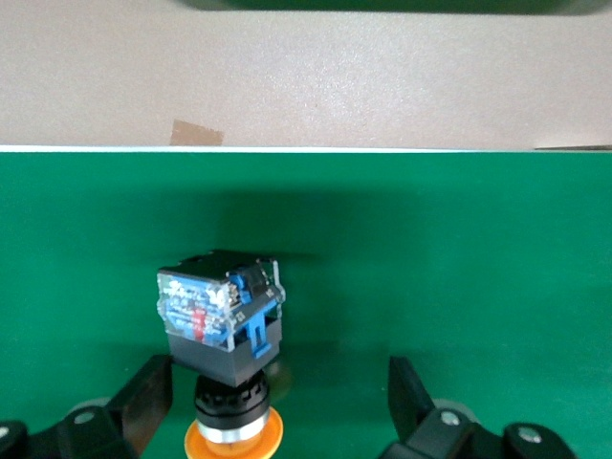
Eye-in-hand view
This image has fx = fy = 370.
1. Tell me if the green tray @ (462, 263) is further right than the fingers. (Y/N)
Y.
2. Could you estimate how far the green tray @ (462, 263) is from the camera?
~14.7 centimeters.
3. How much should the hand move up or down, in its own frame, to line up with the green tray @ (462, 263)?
4.8 centimeters up.
